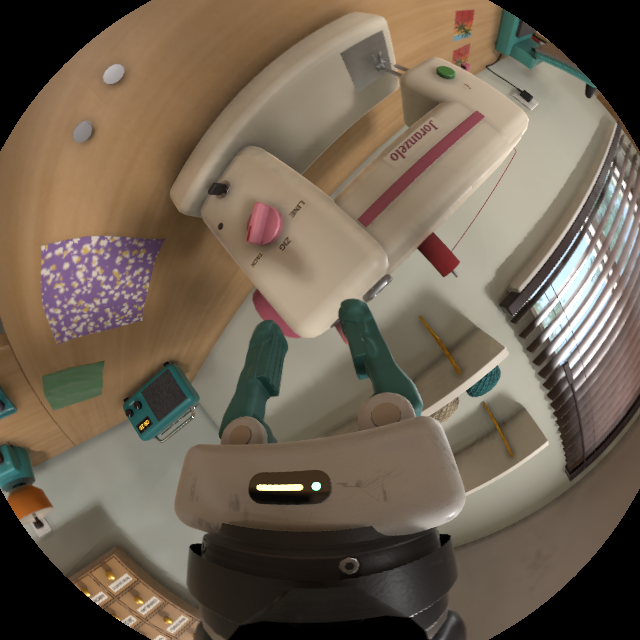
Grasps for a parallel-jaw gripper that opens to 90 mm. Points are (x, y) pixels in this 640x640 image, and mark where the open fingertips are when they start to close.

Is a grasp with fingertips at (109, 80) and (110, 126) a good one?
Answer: No

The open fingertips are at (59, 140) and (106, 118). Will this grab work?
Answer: Yes

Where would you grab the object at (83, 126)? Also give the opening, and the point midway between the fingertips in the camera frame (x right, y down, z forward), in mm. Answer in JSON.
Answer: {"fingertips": [[65, 128], [99, 134]], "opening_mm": 43, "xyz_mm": [-218, -174, 50]}

